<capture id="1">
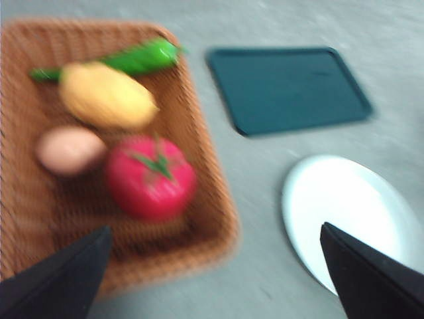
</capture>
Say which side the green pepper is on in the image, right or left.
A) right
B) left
B

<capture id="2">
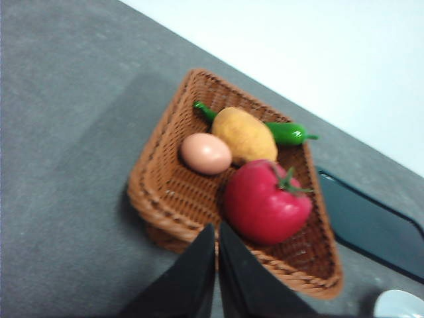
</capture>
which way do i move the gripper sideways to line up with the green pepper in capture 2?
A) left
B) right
B

